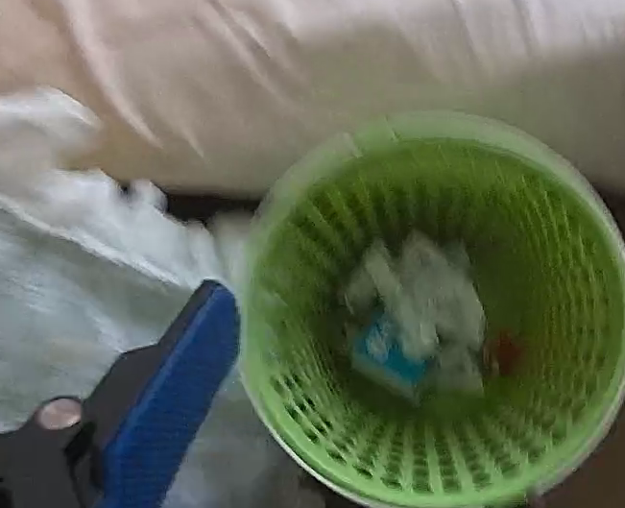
[INFO] camera-to-green basket at (566, 227) distance: 39.9 centimetres.
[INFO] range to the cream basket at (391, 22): Not in the image.
[INFO] the spot at pixel (510, 98) observed depth: 43.0 centimetres.
[INFO] the trash at (418, 313) depth (from camera): 53.2 centimetres.
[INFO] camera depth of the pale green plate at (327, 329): No pale green plate in this image.
